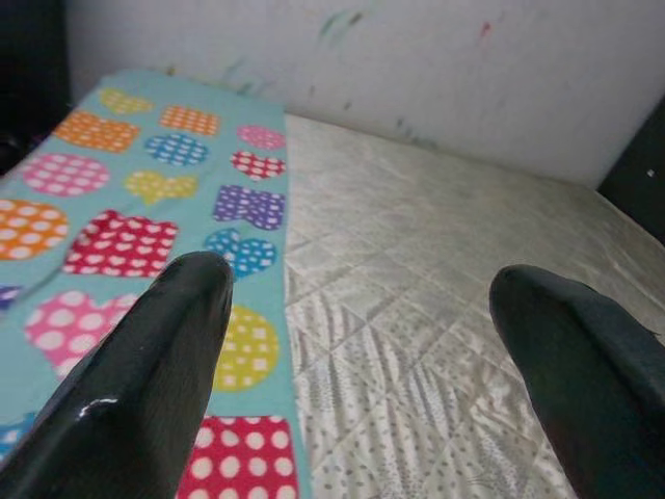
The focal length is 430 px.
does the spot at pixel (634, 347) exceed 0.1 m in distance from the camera nope
